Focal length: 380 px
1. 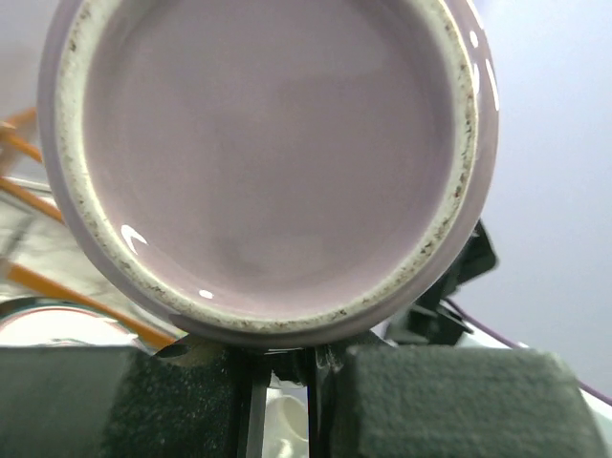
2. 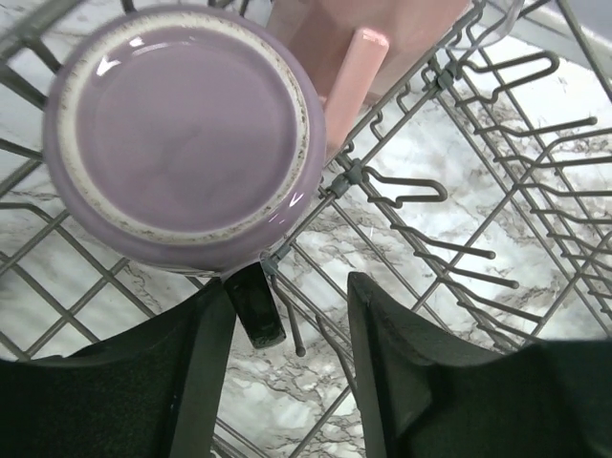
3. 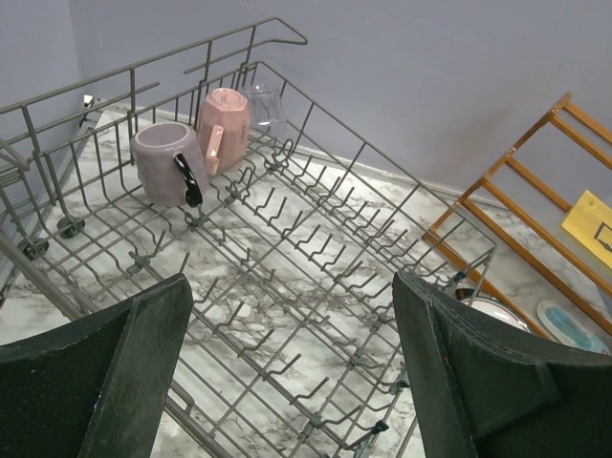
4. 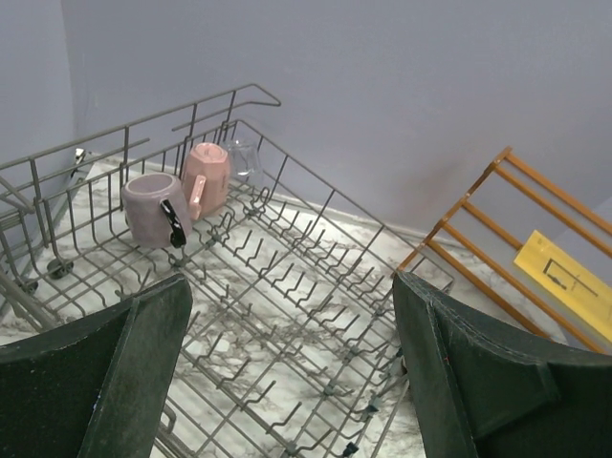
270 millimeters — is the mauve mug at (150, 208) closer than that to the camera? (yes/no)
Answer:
No
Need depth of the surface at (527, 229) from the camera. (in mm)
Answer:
984
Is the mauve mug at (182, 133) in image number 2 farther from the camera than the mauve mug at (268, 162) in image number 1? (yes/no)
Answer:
Yes
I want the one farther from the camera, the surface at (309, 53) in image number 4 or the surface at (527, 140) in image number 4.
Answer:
surface at (527, 140) in image number 4
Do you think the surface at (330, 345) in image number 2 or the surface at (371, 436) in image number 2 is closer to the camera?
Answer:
surface at (371, 436) in image number 2
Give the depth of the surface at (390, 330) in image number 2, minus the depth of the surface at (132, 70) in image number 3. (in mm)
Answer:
-322
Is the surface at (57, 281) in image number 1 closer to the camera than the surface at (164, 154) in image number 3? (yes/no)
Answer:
No
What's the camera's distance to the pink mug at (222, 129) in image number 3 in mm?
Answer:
540
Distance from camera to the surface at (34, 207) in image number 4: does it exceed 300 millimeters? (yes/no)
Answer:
Yes
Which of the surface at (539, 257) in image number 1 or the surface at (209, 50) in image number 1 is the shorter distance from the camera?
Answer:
surface at (209, 50) in image number 1
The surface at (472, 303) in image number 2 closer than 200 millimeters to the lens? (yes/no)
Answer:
No
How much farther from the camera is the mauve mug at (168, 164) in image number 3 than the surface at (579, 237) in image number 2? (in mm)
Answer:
84
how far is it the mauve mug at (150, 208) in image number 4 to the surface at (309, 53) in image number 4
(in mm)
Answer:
369
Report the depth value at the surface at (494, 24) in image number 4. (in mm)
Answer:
612
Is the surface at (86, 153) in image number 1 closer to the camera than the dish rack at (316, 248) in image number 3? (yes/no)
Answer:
Yes
